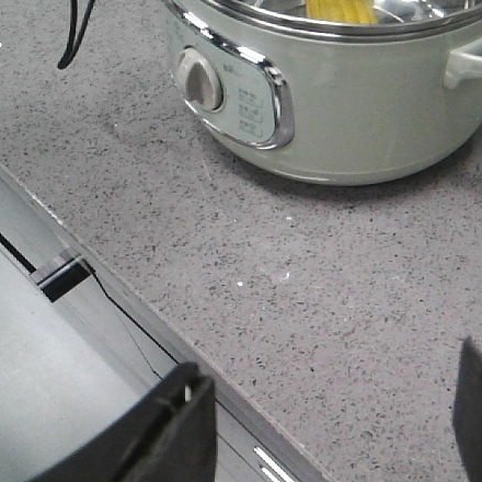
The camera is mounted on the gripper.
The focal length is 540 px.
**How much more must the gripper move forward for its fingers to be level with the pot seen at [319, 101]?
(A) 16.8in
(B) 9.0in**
B

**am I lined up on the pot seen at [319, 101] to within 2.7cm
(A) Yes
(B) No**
B

